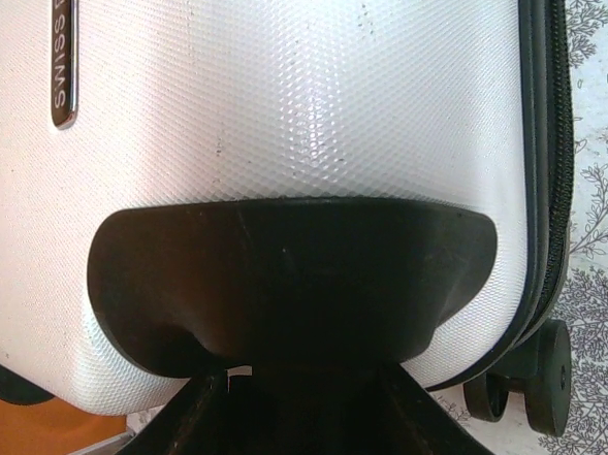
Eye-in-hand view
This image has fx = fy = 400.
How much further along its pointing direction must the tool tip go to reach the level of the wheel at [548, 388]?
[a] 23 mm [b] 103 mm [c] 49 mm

[c]

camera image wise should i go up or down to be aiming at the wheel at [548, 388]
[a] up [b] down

[b]

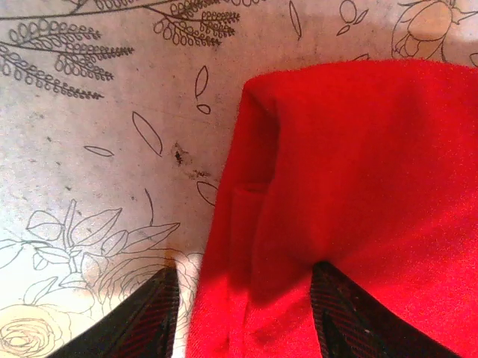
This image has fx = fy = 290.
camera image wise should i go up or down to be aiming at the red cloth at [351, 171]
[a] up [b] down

[a]

